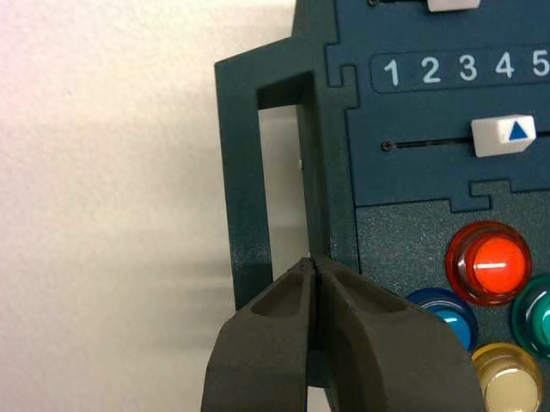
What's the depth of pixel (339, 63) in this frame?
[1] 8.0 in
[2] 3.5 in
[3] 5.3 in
3
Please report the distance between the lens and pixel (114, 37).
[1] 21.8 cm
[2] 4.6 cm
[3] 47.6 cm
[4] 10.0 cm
1
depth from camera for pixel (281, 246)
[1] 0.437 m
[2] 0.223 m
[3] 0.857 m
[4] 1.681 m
2
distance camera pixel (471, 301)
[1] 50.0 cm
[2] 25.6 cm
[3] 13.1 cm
3
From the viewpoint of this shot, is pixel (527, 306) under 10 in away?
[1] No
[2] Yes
2
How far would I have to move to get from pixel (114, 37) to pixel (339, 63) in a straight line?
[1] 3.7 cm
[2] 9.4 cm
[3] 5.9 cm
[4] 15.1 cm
4
